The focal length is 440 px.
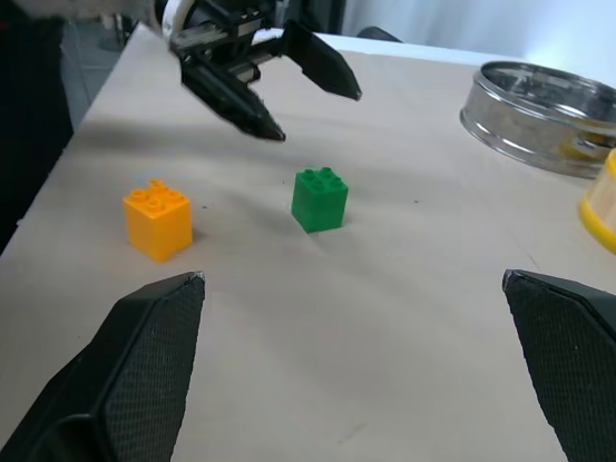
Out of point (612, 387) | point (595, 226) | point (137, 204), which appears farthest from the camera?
point (595, 226)

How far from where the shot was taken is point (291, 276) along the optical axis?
288 millimetres

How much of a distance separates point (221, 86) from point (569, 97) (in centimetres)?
52.7

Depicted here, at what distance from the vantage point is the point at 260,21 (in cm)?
27.5

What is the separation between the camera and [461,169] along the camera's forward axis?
0.44 metres

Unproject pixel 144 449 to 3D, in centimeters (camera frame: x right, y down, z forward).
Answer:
(-2.5, 3.3, 6.7)

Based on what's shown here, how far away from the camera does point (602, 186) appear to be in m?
0.38

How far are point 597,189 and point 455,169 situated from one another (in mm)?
125

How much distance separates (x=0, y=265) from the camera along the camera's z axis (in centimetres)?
25.9

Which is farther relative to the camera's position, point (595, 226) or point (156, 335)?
point (595, 226)

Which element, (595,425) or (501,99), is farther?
(501,99)

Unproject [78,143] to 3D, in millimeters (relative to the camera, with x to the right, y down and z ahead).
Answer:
(-200, -77, 385)

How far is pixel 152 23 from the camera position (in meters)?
0.28

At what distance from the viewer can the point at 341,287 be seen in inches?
11.26

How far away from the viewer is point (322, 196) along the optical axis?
306 millimetres

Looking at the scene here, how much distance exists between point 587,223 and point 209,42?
349 millimetres

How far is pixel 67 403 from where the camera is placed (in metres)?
0.06

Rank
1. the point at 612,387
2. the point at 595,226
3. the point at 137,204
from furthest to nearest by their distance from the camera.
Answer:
the point at 595,226 → the point at 137,204 → the point at 612,387

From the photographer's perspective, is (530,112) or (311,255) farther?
(530,112)

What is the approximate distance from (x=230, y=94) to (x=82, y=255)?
14.0cm

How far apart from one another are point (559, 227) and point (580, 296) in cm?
35.4

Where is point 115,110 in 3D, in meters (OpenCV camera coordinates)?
(-0.192, -0.120, 0.441)

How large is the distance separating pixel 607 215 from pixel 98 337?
41.8 centimetres
